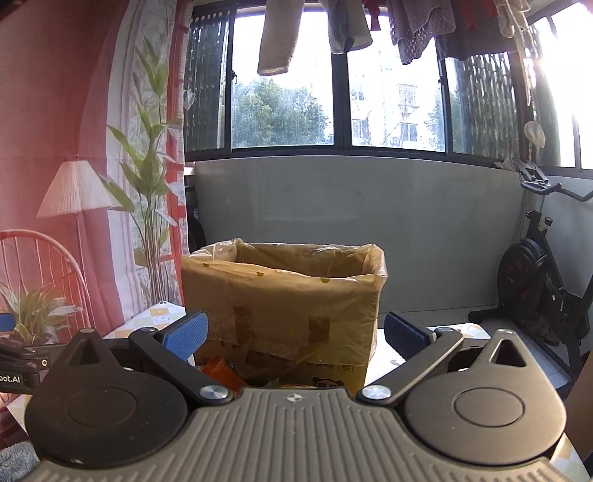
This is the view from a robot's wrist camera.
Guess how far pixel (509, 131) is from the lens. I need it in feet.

Approx. 5.0 feet

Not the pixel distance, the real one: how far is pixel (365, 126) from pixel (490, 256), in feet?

Approx. 4.1 feet

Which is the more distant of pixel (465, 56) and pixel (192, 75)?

Pixel (192, 75)

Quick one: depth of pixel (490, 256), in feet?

Approx. 5.2 feet

